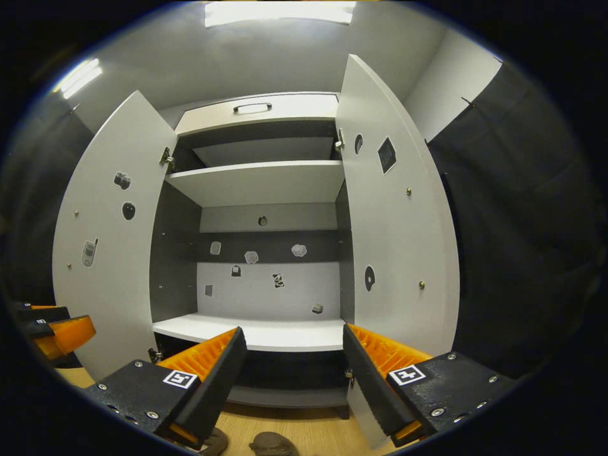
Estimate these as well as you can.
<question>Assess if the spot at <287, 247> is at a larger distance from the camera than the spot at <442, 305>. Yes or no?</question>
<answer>Yes</answer>
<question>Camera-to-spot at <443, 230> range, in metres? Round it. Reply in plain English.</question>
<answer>The spot at <443, 230> has a depth from the camera of 0.13 m.</answer>
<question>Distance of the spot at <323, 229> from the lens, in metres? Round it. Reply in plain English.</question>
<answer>Relative to the camera, the spot at <323, 229> sits at a depth of 0.69 m.</answer>
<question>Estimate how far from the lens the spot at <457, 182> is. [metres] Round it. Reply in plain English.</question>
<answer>The camera sees the spot at <457, 182> at a depth of 0.81 m.</answer>
